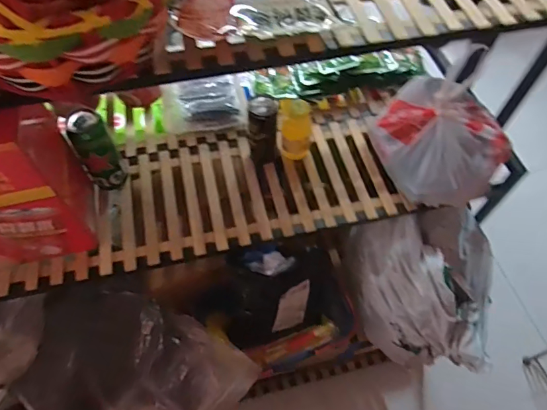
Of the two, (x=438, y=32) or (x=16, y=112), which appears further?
(x=438, y=32)

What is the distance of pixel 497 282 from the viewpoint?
4.675 ft

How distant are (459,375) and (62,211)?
4.429 feet

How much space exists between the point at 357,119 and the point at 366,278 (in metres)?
0.340

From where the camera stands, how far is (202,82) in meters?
0.901

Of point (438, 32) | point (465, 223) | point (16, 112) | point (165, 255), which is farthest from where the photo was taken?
point (465, 223)

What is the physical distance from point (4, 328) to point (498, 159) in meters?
0.929

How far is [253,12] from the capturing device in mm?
536

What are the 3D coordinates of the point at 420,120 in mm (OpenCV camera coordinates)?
(275, -158, 786)

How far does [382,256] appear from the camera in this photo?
2.841ft

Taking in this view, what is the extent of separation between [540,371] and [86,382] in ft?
4.212

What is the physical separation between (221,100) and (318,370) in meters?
0.834

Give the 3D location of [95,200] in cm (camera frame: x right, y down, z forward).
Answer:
(-33.4, -0.8, 78.9)

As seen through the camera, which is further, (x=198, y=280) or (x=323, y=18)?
(x=198, y=280)

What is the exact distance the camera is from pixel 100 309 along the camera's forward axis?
0.796m

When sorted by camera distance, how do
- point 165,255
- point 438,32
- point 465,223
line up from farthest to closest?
point 465,223
point 165,255
point 438,32

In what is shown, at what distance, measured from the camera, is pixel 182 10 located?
530mm

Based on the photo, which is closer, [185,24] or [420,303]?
[185,24]

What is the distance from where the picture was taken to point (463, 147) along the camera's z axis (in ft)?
2.467

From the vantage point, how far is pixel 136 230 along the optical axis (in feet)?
2.497

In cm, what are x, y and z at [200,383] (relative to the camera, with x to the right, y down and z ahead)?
(-13.4, 32.9, 77.4)

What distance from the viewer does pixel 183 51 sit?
0.542m

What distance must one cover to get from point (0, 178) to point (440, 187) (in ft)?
2.229
